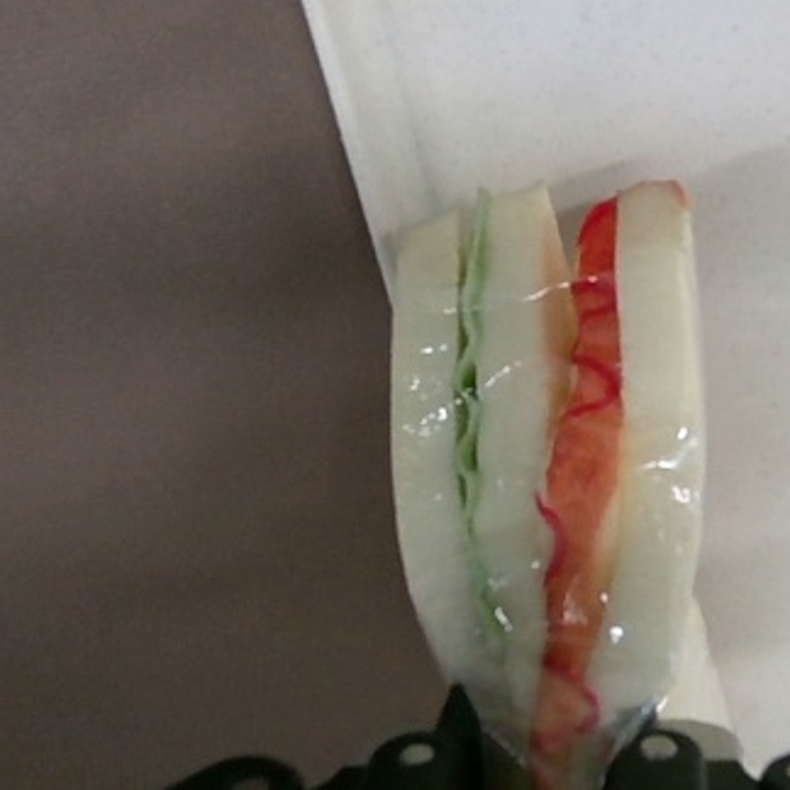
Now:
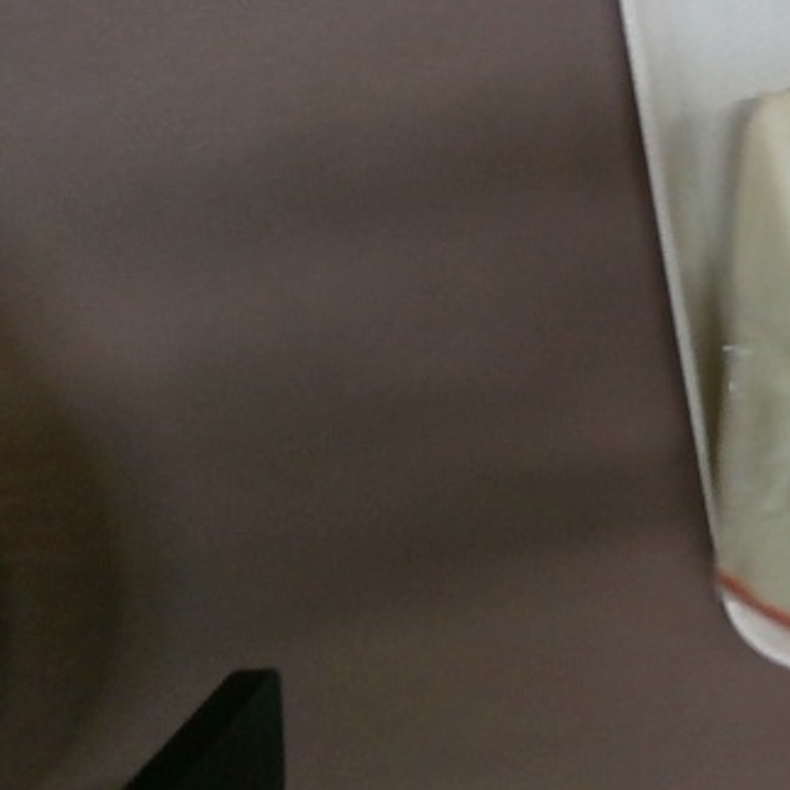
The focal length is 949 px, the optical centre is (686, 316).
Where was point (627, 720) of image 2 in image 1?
out of view
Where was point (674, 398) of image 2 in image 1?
hidden
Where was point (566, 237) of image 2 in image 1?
[305, 415]
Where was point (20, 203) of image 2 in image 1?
out of view
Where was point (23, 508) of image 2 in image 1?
out of view
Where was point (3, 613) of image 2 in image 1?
out of view
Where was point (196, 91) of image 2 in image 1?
out of view
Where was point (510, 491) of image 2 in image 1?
[267, 749]
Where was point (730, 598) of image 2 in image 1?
out of view
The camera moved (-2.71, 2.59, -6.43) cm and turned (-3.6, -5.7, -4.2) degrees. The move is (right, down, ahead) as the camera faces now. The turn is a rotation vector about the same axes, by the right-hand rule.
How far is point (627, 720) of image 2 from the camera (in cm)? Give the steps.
In image 1: out of view, so can't triangulate
Estimated depth ~ 33.1 cm
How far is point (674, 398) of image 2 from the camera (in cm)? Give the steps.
In image 1: hidden, so can't triangulate
Estimated depth ~ 28.9 cm
